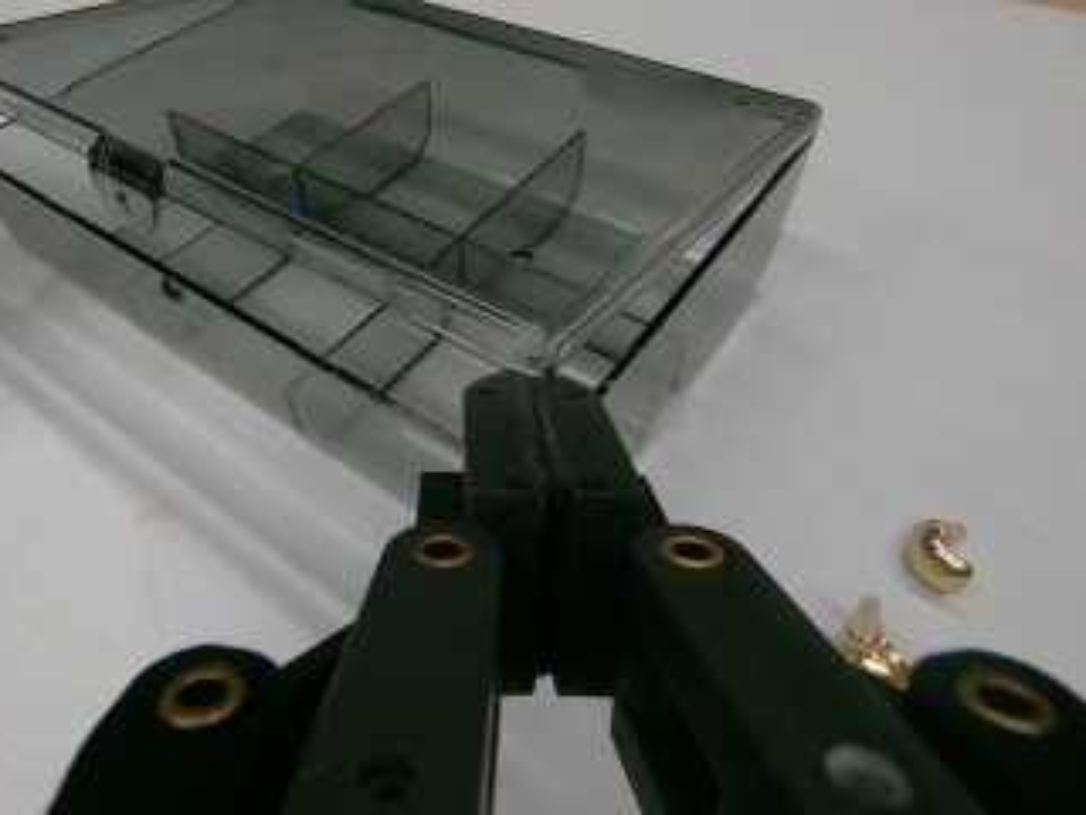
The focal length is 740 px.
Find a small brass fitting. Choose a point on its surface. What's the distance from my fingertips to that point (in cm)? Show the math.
Where the fingertips would meet: at (522, 450), depth ≈ 11.2 cm
Small brass fitting: at (938, 565), depth ≈ 14.4 cm
Ahead = object depth − fingertip depth = 14.4 − 11.2 = 3.2 cm
Right of the fingertips ≈ 8.4 cm
Down from the fingertips ≈ 2.5 cm
Distance = √(ahead² + right² + down²) = √(3.2² + 8.4² + 2.5²) = 9.3 cm
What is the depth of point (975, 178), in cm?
23.3
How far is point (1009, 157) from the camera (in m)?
0.24
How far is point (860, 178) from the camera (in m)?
0.24
